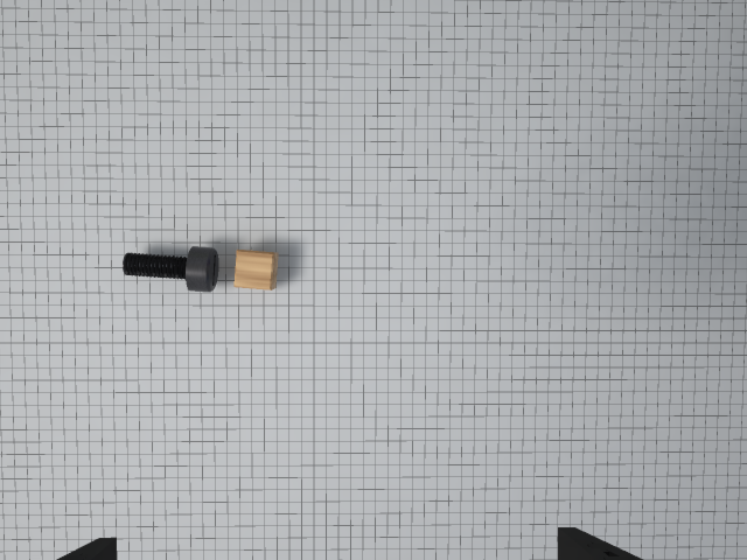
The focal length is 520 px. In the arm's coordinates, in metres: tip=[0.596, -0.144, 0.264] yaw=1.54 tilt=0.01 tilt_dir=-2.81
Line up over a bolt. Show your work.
Bolt: pixel (188, 268)
Where the gripper would land: (339, 358)
Gap right in the image: about -0.097 m
Gap up in the image: about 0.065 m
Image right, in the arm's axes = (cos(yaw), sin(yaw)) = (cos(1.54), sin(1.54)) = (0.031, 1.000)
Image up, in the arm's axes = (-sin(yaw), cos(yaw)) = (-1.000, 0.031)
Move = gap right * image right + gap up * image up = -0.097 * (0.031, 1.000) + 0.065 * (-1.000, 0.031) = (-0.068, -0.095) m
New position = tip + move = (0.596, -0.144) + (-0.068, -0.095) = (0.528, -0.239) m
Length of the move = sqrt((-0.068)^2 + (-0.095)^2) = 0.117 m
Lined up before moving (within 0.02 m)? 0.117 >= 0.02, so no
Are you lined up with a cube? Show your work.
Cube: pixel (256, 270)
Where the gripper would land: (339, 358)
Gap right in the image: about -0.054 m
Gap up in the image: about 0.064 m
Image right, in the arm's axes = (cos(yaw), sin(yaw)) = (cos(1.54), sin(1.54)) = (0.031, 1.000)
Image up, in the arm's axes = (-sin(yaw), cos(yaw)) = (-1.000, 0.031)
Move = gap right * image right + gap up * image up = -0.054 * (0.031, 1.000) + 0.064 * (-1.000, 0.031) = (-0.066, -0.052) m
New position = tip + move = (0.596, -0.144) + (-0.066, -0.052) = (0.530, -0.196) m
Length of the move = sqrt((-0.066)^2 + (-0.052)^2) = 0.084 m
Lined up (within 0.02 m)? 0.084 >= 0.02, so no
